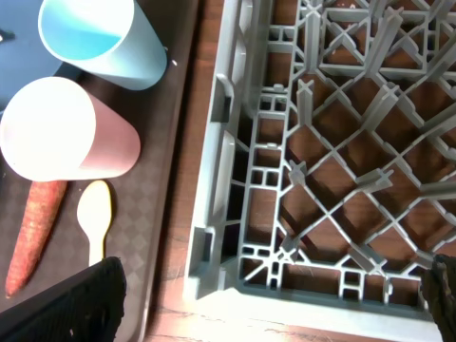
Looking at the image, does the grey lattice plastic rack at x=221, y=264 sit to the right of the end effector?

no

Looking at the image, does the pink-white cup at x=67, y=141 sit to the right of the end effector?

no

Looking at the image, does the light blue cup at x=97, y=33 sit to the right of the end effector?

no

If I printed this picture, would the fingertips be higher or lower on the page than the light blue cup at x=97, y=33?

lower

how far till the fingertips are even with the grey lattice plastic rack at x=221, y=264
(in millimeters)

107

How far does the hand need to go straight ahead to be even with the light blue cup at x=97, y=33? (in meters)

0.222

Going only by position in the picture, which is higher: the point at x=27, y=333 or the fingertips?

the fingertips

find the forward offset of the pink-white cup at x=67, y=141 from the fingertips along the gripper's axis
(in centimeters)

13.7

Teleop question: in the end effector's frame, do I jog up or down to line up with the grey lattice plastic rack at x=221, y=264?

down

